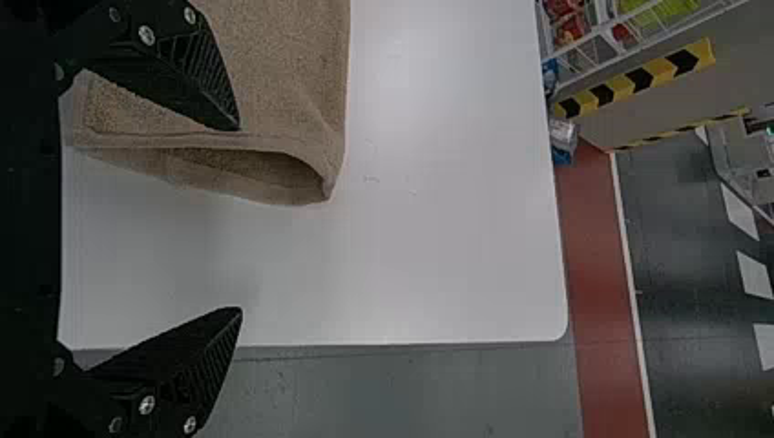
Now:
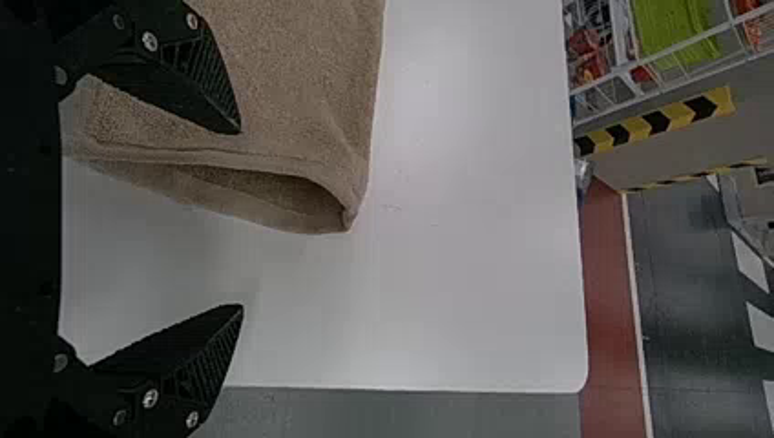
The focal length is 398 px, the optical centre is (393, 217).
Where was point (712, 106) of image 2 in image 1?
[694, 59]
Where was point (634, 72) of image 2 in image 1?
[614, 29]
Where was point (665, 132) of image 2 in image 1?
[649, 88]
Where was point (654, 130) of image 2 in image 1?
[638, 87]
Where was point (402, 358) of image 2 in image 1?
[388, 312]
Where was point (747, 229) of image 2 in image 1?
[737, 179]
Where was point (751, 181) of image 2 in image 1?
[739, 132]
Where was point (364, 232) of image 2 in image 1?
[343, 201]
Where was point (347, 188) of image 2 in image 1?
[324, 161]
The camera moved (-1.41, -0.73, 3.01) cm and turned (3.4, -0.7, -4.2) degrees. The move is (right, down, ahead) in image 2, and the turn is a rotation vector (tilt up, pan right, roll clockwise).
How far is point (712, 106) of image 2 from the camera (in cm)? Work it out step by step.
In image 1: (694, 59)
Lens distortion: small
With the camera's turn undone = (694, 59) rotated by (-3.4, 0.7, 4.2) degrees = (705, 107)
Disparity in x = 705 − 712 = -7 px, too small to triangulate
Depth by eye ≈ 189.9 cm
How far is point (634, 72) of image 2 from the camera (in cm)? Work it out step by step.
In image 1: (614, 29)
Lens distortion: small
With the camera's turn undone = (614, 29) rotated by (-3.4, 0.7, 4.2) degrees = (627, 72)
Disparity in x = 627 − 634 = -7 px, too small to triangulate
Depth by eye ≈ 188.8 cm
